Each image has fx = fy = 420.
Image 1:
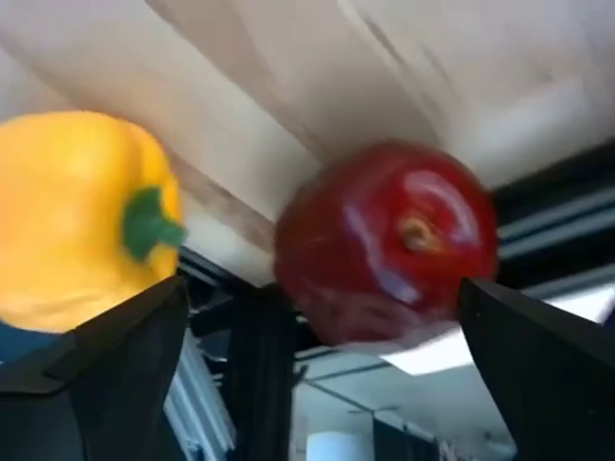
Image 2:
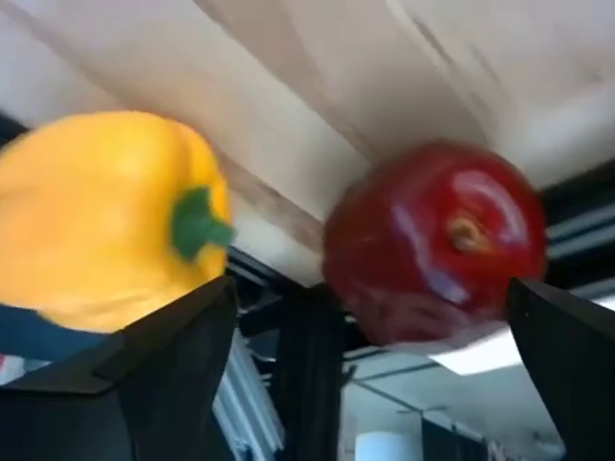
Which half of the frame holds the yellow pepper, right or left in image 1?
Left

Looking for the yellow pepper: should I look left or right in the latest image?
Left

